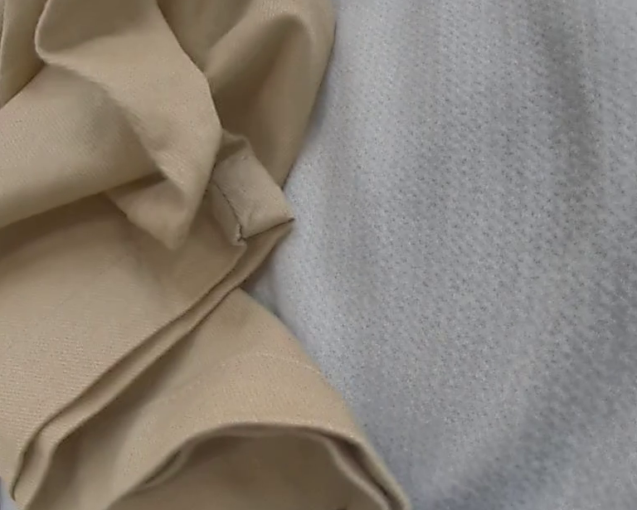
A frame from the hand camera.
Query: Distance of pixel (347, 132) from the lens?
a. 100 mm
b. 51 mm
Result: a. 100 mm
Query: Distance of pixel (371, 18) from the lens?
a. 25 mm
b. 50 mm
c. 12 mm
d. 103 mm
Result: d. 103 mm
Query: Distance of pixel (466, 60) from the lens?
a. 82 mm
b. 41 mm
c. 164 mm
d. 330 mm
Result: a. 82 mm
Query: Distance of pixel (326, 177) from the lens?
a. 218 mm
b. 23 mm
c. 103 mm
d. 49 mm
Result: c. 103 mm
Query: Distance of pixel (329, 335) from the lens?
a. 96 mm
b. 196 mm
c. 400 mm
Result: a. 96 mm
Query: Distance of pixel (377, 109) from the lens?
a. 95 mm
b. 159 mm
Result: a. 95 mm
